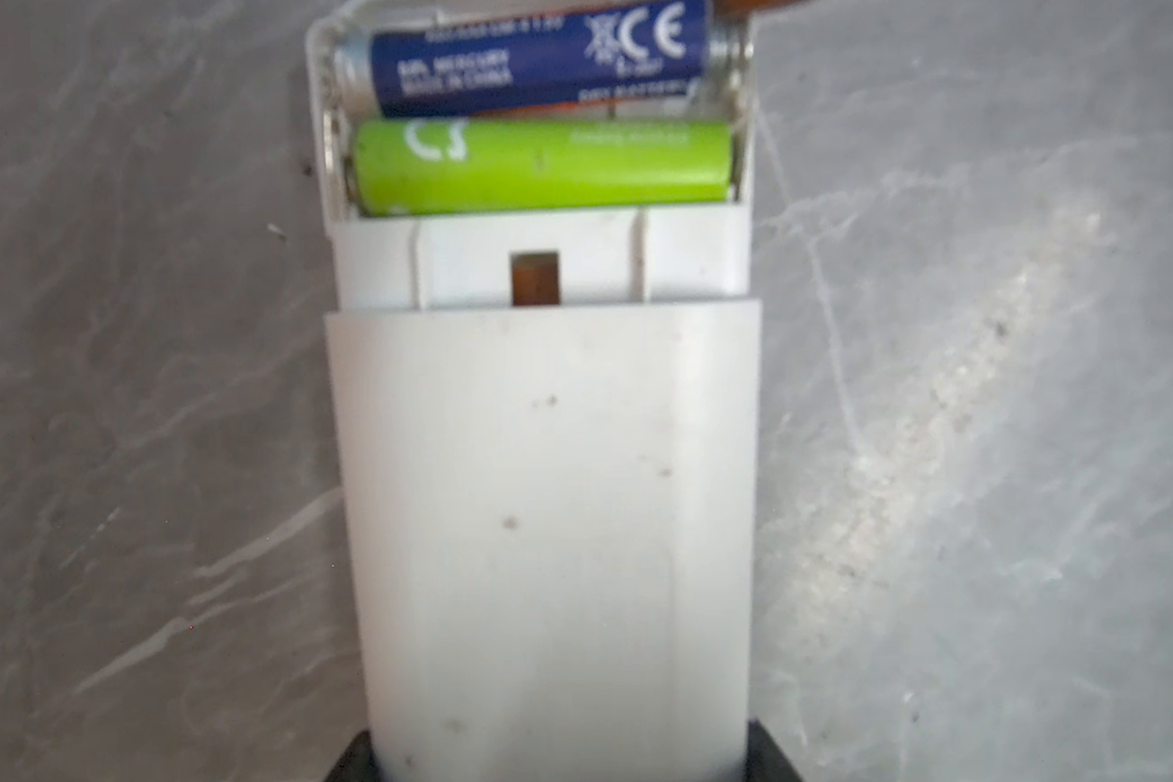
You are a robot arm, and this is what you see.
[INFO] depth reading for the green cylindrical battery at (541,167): 6.8 cm
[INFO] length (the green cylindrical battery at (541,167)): 4.3 cm
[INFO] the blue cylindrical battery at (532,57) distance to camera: 6.8 cm
